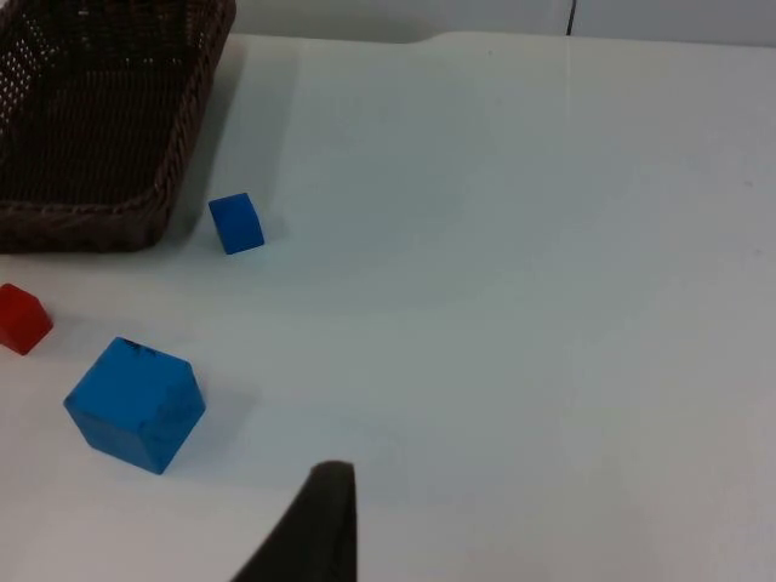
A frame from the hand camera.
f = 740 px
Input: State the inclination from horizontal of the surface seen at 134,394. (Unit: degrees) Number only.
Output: 2
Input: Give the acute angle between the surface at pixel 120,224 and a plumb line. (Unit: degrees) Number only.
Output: 14
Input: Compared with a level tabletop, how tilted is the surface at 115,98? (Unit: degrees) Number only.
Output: 1
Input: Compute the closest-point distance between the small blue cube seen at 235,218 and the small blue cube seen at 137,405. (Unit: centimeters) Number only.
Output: 12.1
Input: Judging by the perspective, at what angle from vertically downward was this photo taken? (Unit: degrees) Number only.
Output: 41
